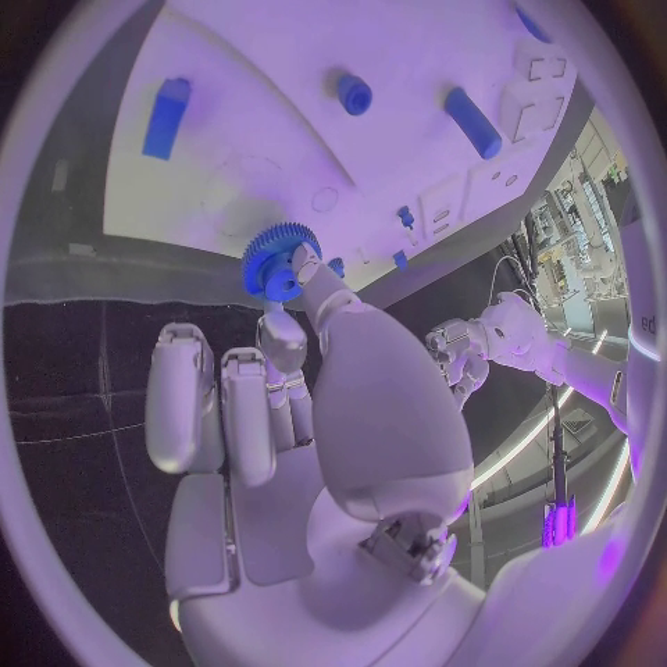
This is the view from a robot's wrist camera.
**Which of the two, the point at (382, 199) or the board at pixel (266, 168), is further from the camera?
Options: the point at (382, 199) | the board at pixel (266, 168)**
the point at (382, 199)

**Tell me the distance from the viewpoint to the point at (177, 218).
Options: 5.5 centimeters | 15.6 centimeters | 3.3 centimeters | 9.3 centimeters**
9.3 centimeters

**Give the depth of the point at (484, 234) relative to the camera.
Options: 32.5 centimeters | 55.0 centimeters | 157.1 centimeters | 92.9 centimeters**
32.5 centimeters

